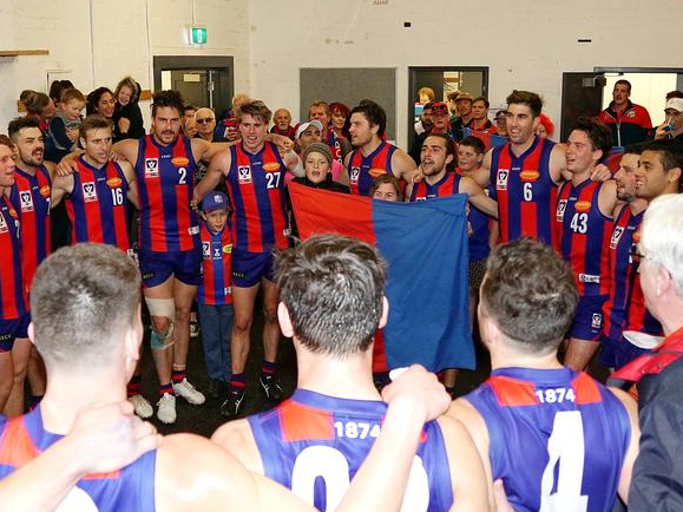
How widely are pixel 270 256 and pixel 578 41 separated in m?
7.79

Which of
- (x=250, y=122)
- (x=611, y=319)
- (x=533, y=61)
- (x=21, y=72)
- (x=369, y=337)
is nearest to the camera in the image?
(x=369, y=337)

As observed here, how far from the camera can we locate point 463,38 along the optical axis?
1227 cm

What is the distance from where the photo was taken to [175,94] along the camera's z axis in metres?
5.87

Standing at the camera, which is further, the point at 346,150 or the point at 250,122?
the point at 346,150

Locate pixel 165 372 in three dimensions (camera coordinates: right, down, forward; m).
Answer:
(-1.20, 0.79, 5.57)

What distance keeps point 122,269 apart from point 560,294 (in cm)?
110

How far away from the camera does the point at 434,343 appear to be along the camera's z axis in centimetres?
533

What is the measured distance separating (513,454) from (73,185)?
14.0 feet

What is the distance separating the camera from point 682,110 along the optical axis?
9163mm

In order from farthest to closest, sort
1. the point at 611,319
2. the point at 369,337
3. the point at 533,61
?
the point at 533,61 → the point at 611,319 → the point at 369,337

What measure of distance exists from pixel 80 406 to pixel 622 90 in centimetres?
1031

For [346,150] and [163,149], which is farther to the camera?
[346,150]

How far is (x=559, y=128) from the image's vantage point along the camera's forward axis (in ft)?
39.3

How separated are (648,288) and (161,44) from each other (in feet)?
32.0

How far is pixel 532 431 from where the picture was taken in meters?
2.08

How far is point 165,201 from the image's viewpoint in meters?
5.79

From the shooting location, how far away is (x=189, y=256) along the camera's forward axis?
571cm

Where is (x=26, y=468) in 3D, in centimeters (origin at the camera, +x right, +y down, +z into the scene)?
(-58, 39, 151)

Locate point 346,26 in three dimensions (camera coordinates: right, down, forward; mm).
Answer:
(74, -3598, 12784)

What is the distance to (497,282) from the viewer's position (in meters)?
2.14

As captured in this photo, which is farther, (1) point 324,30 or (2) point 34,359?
(1) point 324,30

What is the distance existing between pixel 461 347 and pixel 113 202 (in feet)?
8.47
